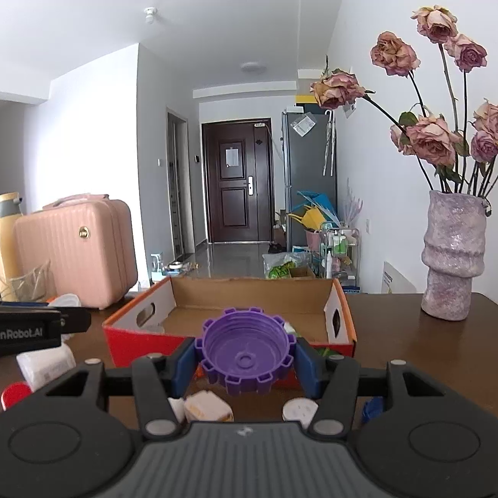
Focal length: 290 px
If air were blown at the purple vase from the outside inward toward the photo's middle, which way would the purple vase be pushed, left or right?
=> left
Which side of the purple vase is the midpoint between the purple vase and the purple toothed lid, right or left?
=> left
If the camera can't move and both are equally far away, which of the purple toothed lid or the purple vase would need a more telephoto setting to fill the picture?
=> the purple toothed lid
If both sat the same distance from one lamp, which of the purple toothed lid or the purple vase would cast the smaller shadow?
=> the purple toothed lid
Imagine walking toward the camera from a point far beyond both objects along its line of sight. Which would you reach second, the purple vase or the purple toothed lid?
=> the purple toothed lid
